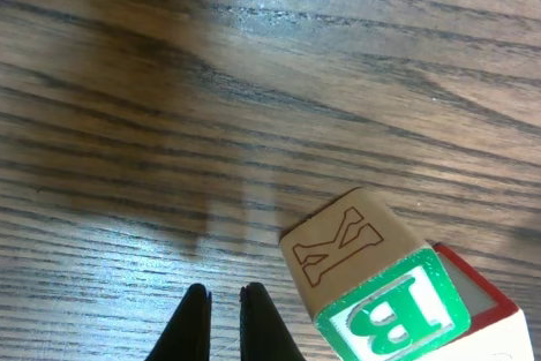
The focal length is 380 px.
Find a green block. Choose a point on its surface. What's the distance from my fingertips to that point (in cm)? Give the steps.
Where the fingertips would meet: at (216, 304), depth ≈ 9.5 cm
Green block: at (399, 316), depth ≈ 8.2 cm
Ahead = object depth - fingertip depth = 8.2 - 9.5 = -1.3 cm
Right of the fingertips ≈ 4.1 cm
Down from the fingertips ≈ -0.2 cm
Total distance = sqrt(ahead^2 + right^2 + down^2) = sqrt((-1.3)^2 + 4.1^2 + (-0.2)^2) = 4.3 cm
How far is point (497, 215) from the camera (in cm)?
11.4
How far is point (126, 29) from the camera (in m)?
0.08
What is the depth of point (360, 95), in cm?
9.5
